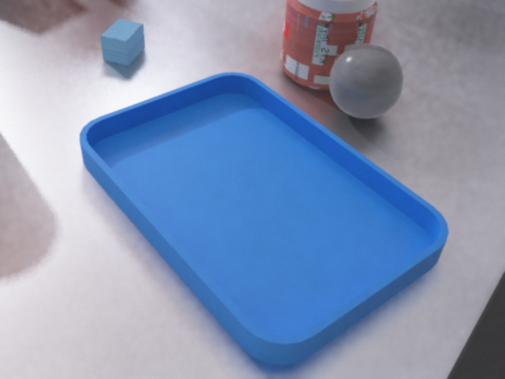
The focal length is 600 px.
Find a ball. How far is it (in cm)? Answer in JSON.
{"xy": [366, 80], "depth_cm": 50.8}
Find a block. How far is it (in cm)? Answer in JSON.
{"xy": [122, 42], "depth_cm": 58.0}
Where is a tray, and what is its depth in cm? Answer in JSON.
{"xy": [263, 212], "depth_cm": 45.2}
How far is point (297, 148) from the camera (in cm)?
51.2
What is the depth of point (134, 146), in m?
0.501
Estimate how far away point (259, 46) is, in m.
0.641
